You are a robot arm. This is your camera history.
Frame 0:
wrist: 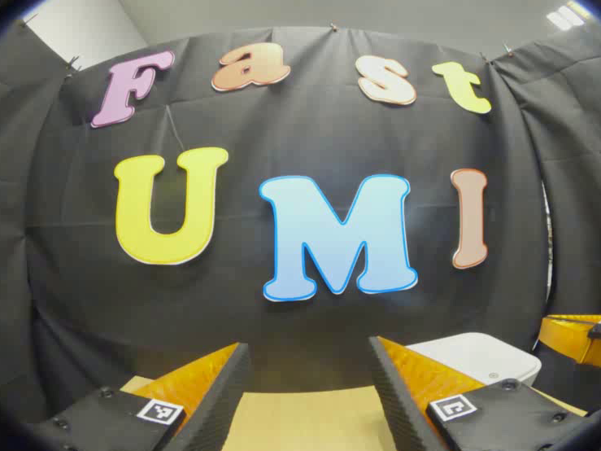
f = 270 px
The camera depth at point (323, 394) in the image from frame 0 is 608 mm.
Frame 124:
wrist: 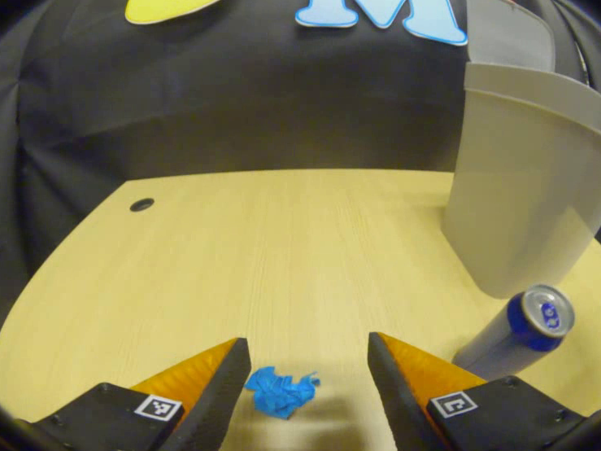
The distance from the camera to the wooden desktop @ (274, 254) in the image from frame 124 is 344 mm.
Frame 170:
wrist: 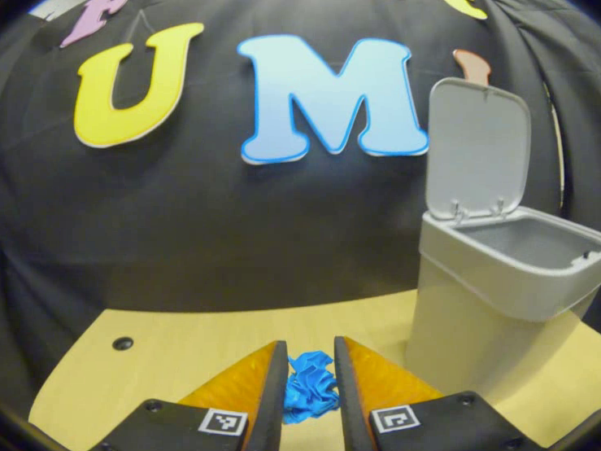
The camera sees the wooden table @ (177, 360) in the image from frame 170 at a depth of 401 mm.
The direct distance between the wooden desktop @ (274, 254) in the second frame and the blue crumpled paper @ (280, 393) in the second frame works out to 205 mm.
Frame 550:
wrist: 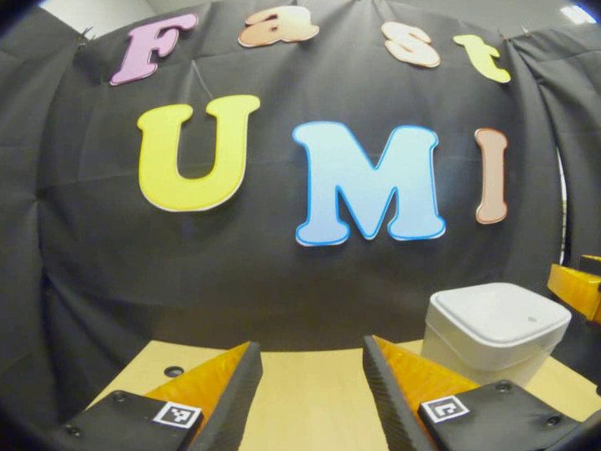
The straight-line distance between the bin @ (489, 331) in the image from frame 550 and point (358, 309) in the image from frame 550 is 416 mm.
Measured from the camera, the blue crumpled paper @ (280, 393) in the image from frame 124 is 176 mm away.
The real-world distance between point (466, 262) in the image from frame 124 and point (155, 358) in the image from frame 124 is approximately 404 mm.
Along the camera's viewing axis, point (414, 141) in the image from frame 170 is 480 mm out.
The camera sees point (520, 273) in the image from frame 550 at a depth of 608 mm.
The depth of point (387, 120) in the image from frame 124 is 506 mm.
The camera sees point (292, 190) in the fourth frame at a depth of 598 mm.
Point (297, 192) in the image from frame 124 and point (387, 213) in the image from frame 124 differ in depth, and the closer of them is point (387, 213) in the image from frame 124.
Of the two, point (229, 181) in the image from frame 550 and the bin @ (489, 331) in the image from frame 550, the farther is point (229, 181) in the image from frame 550.
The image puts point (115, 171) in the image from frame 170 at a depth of 446 mm.
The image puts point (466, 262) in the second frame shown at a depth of 308 mm.
